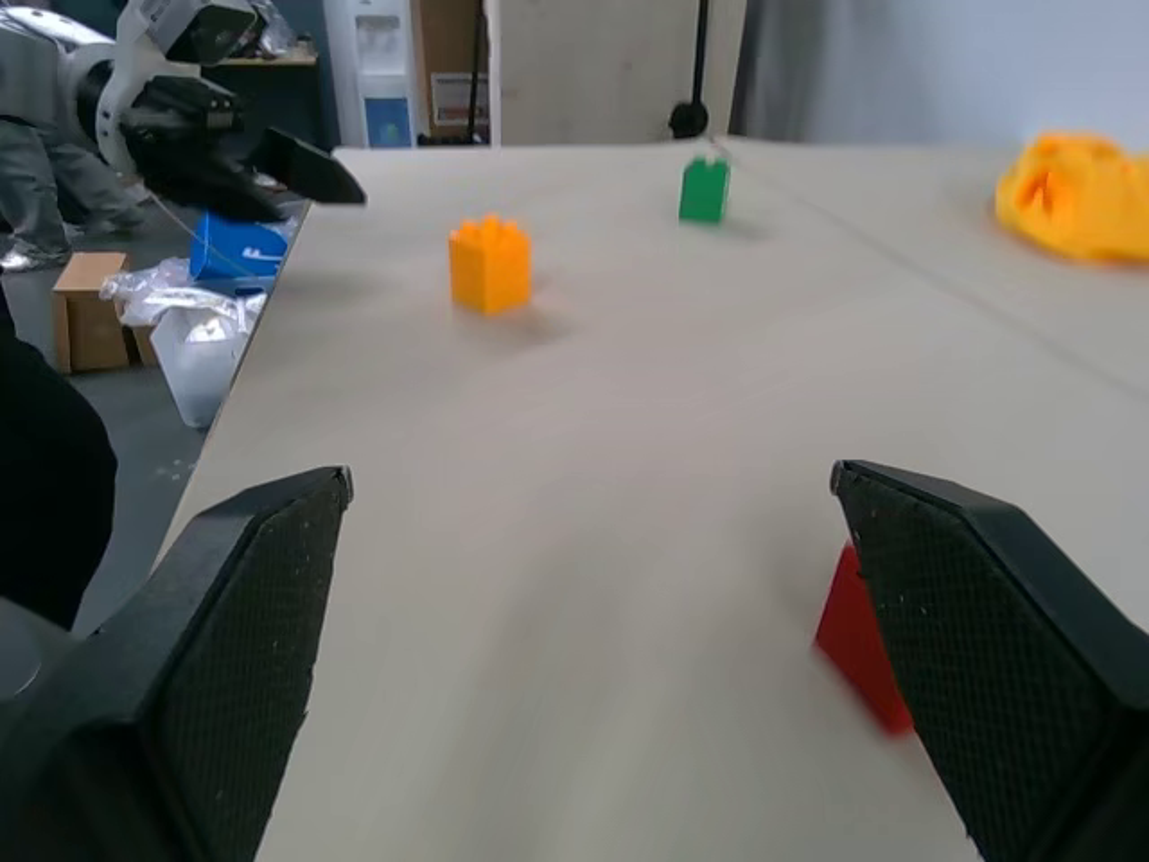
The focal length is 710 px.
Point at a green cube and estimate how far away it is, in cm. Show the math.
Location: (708, 175)
Edge pixels: (700, 222), (708, 160)
Size in the image = √((708 - 700)² + (222 - 160)²) = 63 px
Physical size ≈ 4.6 cm
Distance = focal length × physical size / size in the image = 710 × 4.6 / 63 = 51.8 cm
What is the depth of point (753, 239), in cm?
50.4
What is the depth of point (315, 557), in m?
0.087
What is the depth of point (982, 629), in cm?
7.0
